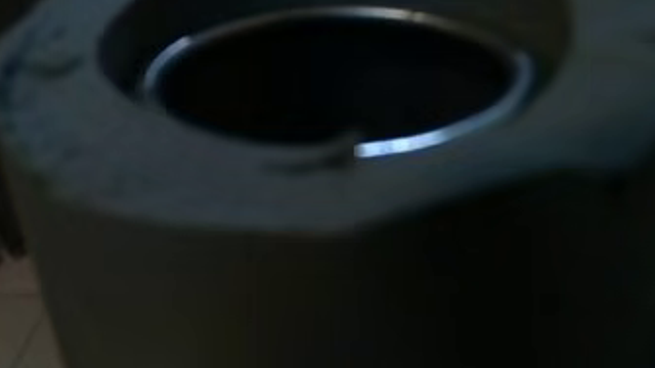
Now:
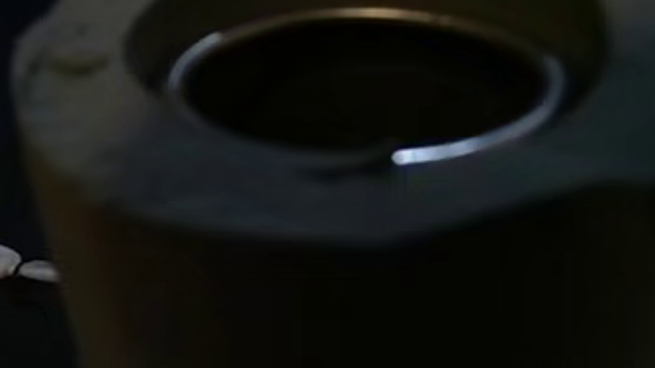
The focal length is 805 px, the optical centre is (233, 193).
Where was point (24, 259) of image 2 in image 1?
hidden
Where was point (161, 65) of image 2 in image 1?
on the gripper
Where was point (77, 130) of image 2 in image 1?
on the gripper
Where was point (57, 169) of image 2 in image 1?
on the gripper
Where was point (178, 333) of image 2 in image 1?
on the gripper
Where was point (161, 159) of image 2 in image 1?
on the gripper
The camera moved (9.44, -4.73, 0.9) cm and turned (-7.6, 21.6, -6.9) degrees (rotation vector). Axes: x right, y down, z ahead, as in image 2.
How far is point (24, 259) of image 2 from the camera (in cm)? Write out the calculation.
Match in image 1: hidden, so can't triangulate
Depth ≈ 95.1 cm
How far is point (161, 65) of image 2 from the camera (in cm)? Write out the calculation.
Match in image 1: it moves with the camera, so can't triangulate
Depth ≈ 7.7 cm
